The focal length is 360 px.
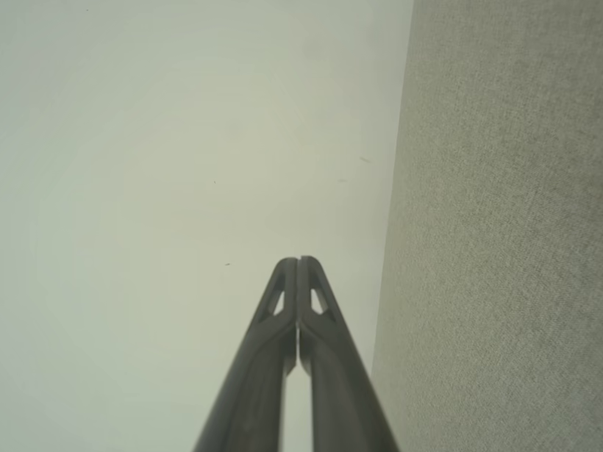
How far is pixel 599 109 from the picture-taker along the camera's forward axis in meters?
0.137

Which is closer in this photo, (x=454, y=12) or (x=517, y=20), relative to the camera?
(x=517, y=20)

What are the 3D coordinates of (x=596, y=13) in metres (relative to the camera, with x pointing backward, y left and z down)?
(-0.137, -0.115, -0.083)

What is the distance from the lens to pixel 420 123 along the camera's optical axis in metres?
0.324

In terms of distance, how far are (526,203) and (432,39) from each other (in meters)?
0.182

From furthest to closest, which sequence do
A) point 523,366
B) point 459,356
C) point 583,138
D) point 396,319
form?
point 396,319
point 459,356
point 523,366
point 583,138

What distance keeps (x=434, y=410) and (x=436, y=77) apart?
278mm

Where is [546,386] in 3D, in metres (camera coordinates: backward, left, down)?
(-0.163, -0.122, 0.079)

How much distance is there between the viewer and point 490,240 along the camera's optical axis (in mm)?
210

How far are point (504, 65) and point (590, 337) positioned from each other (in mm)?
147

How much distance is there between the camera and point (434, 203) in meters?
0.291

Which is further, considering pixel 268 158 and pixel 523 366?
pixel 268 158

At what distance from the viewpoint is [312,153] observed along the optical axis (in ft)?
1.720

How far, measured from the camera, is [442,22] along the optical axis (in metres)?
0.279

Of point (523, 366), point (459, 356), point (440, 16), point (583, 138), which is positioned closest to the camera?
point (583, 138)

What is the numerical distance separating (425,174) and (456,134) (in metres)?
0.062

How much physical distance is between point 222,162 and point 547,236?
1.425 ft

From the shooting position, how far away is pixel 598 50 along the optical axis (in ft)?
0.449

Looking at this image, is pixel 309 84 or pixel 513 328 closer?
pixel 513 328

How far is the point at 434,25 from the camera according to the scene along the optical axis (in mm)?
294

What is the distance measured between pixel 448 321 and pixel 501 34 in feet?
0.630

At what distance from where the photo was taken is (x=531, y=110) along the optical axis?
17.5 centimetres

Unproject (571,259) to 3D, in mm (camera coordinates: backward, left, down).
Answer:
(-150, -119, 14)
